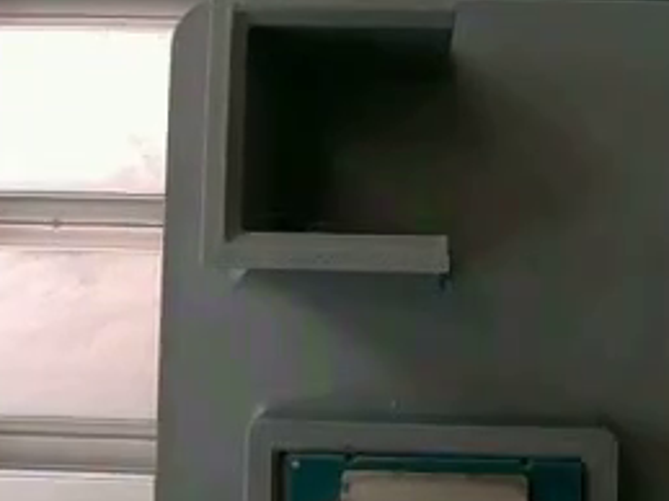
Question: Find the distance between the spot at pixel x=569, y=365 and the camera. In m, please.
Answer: Maybe 0.172 metres.

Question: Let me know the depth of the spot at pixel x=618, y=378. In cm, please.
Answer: It's about 17.1 centimetres away.

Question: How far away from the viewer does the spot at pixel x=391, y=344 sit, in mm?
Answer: The depth is 174 millimetres.

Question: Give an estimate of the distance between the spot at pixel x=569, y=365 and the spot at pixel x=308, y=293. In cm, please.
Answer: Around 4.6 centimetres, point to point.

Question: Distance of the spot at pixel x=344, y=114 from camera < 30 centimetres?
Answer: Yes

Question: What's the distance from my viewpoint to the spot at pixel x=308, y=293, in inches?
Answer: Roughly 6.9 inches.

